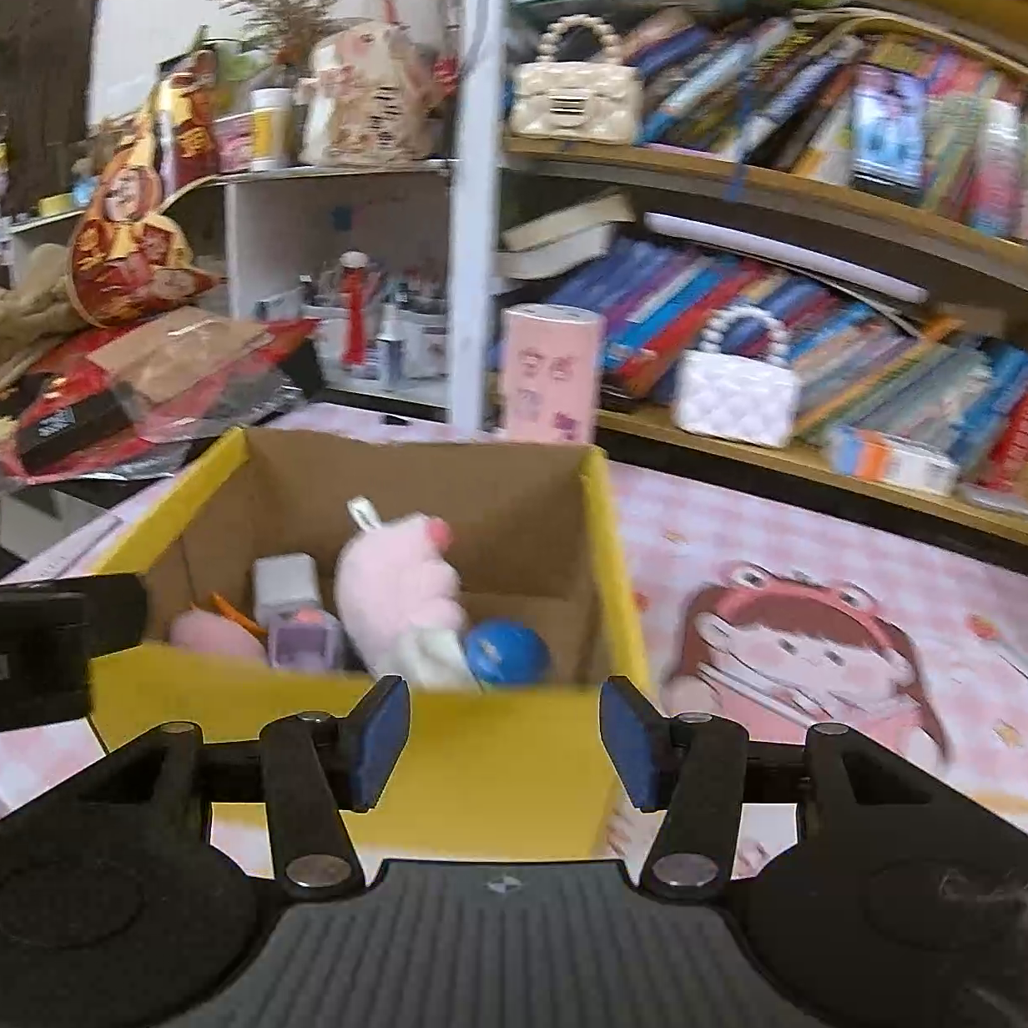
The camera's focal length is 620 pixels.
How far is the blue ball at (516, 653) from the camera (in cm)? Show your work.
True span ≈ 4.1 cm
Endpoints: (462, 653), (548, 653)
Span in the image = 548 - 462 = 86 px
Distance = focal length · true span / span in the image = 620 · 4.1 / 86 = 29.6 cm
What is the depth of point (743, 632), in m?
0.432
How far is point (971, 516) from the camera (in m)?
0.550
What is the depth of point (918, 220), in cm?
45.5
